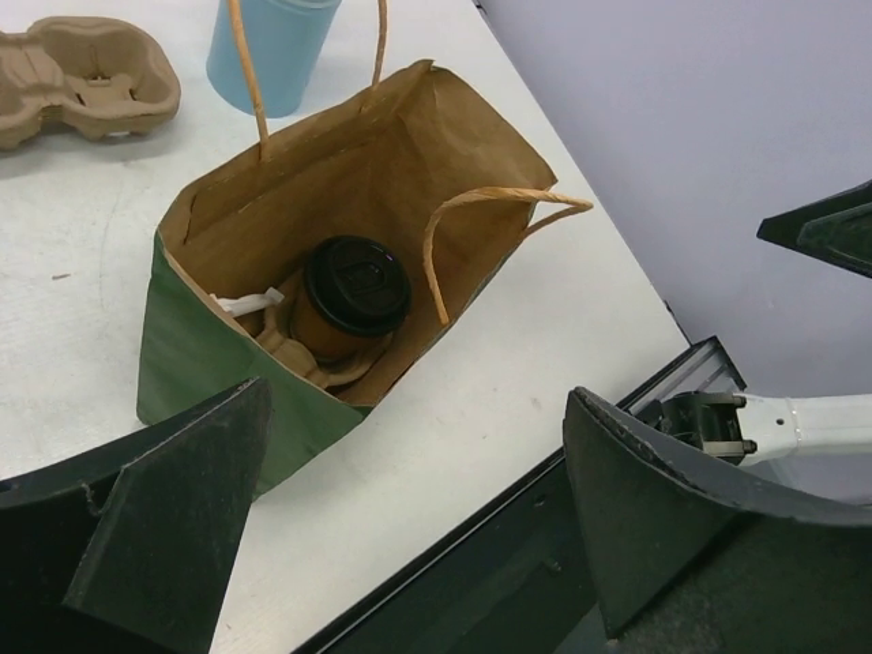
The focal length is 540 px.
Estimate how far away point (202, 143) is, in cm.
53.3
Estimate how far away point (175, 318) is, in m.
0.234
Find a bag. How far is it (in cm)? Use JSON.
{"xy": [413, 153], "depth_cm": 36.7}
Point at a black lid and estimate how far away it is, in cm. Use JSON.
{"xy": [359, 289], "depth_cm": 40.0}
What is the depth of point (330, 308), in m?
0.394
